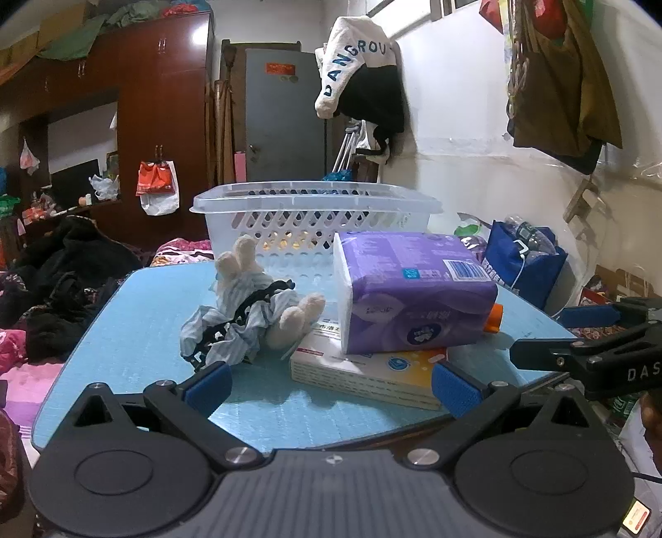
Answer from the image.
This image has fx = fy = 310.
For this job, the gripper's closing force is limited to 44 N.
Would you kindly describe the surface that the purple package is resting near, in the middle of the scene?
A light blue tabletop
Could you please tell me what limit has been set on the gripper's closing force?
The gripper's closing force is limited to 44 N.
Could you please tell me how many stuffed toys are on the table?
One stuffed toy
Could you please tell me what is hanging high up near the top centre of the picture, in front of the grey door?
A black and white hoodie
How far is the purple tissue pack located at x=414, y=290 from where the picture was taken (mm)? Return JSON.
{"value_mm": 214}
